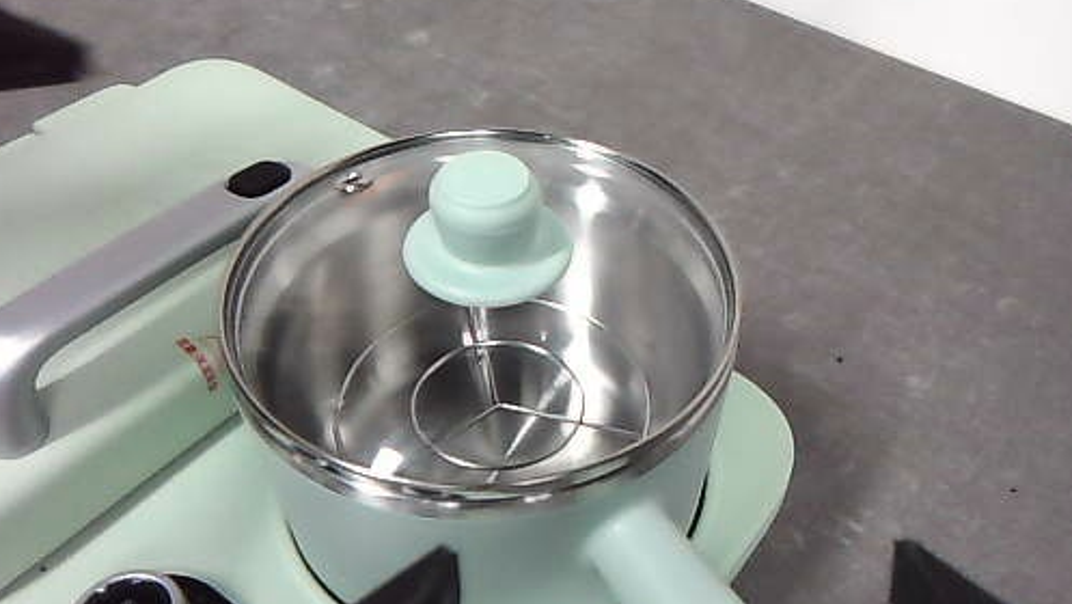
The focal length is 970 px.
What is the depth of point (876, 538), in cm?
42.0
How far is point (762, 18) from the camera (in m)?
0.72
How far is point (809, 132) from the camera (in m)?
0.62
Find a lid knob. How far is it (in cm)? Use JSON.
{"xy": [490, 249], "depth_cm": 26.9}
